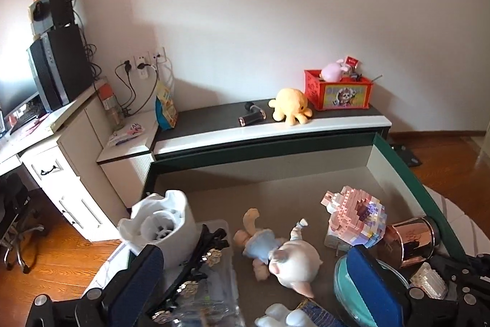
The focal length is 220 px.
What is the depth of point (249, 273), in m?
0.190
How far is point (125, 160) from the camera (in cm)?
87.8
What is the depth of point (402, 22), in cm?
88.9
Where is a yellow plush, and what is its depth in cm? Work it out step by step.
Pixel: (290, 105)
Endpoints: (282, 88), (296, 124)
Span in pixels = √((296 - 282)² + (124 - 88)²) = 39 px
True span ≈ 17.6 cm
Depth = focal length × true span / span in pixels = 220 × 17.6 / 39 = 99.3 cm
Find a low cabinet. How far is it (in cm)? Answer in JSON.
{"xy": [276, 132], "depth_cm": 92.6}
